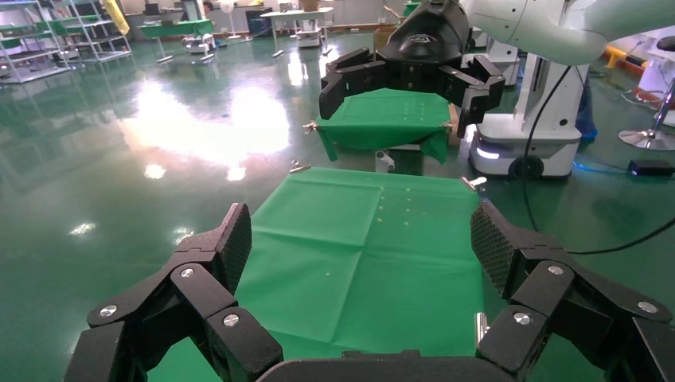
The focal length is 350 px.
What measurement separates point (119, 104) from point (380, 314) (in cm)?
442.1

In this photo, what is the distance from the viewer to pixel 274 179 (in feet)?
8.42

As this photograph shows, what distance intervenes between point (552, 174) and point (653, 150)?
96.9cm

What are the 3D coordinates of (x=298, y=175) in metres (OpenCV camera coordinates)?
(-0.128, -0.064, 1.129)

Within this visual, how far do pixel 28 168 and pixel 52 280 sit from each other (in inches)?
62.34

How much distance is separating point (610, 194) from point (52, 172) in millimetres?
3926

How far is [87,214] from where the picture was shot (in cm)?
225.0

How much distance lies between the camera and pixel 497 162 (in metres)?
2.15

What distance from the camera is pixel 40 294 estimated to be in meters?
1.70

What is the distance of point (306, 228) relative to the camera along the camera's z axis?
89.6 cm

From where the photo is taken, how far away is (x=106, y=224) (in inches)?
84.73

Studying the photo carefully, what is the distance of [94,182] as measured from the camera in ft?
8.46

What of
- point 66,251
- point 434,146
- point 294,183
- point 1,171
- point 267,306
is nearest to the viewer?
point 267,306

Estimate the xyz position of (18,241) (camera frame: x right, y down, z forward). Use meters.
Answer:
(-1.890, 0.274, 2.030)

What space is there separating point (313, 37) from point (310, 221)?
6.21 meters

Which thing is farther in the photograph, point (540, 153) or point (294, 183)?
point (540, 153)

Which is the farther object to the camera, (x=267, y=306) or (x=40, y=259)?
(x=40, y=259)

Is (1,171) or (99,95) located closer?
(1,171)

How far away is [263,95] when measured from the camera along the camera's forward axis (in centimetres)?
416.0

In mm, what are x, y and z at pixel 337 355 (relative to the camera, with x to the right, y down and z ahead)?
(-2, 277, 598)

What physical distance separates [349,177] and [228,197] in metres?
1.49

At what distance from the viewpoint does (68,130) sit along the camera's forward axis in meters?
3.38

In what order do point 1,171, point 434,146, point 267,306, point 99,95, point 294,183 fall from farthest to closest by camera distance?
point 99,95 → point 1,171 → point 434,146 → point 294,183 → point 267,306
